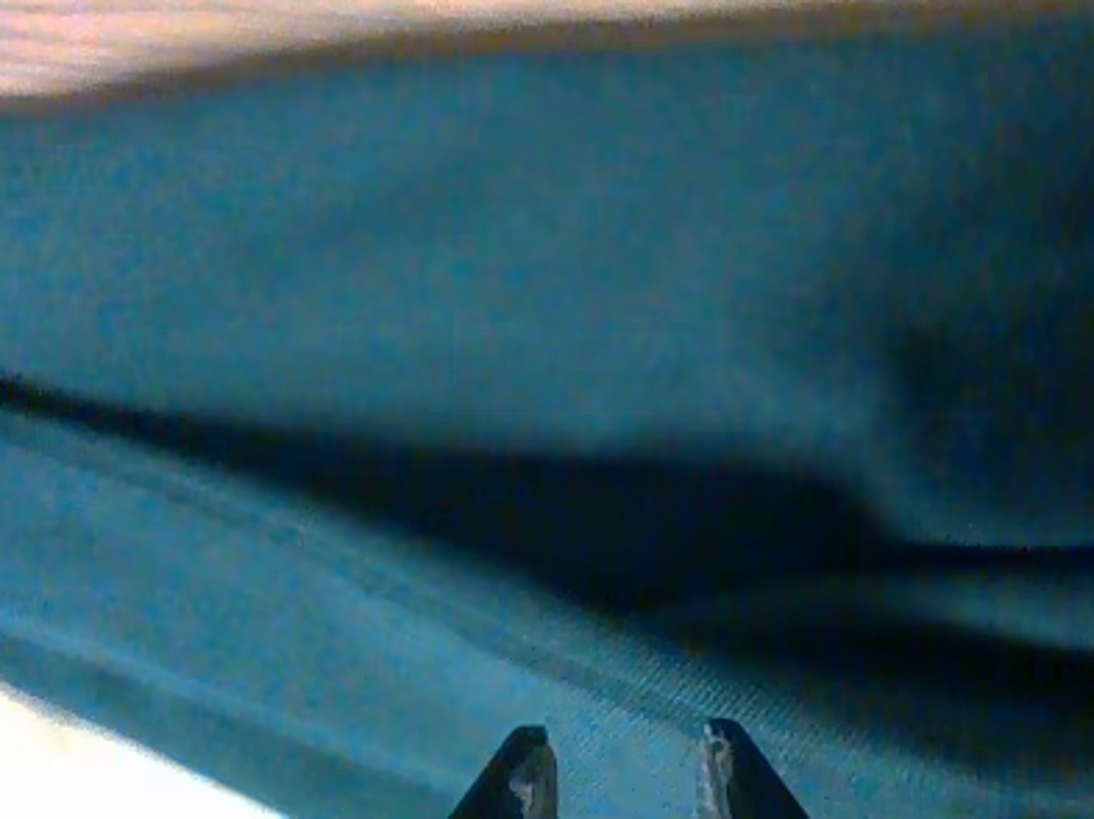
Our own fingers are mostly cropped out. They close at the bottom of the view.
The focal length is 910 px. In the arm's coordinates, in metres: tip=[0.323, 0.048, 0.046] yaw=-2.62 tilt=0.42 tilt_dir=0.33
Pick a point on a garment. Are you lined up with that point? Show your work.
Garment: pixel (875, 394)
Going straight down, the gripper lands at: (765, 577)
Gap right in the image ≈ 0.015 m
Gap up in the image ≈ 0.032 m
Image right, in the arm's axes = (cos(yaw), sin(yaw)) = (cos(-2.62), sin(-2.62)) = (-0.867, -0.498)
Image up, in the arm's axes = (-sin(yaw), cos(yaw)) = (0.498, -0.867)
Move = gap right × image right + gap up × image up = 0.015 × (-0.867, -0.498) + 0.032 × (0.498, -0.867) = (0.003, -0.035) m
Goal = tip + move = (0.323, 0.048) + (0.003, -0.035) = (0.326, 0.013) m
Distance to move = √(0.003² + (-0.035)²) = 0.035 m
Lined up (within 0.02 m)? 0.035 ≥ 0.02, so no
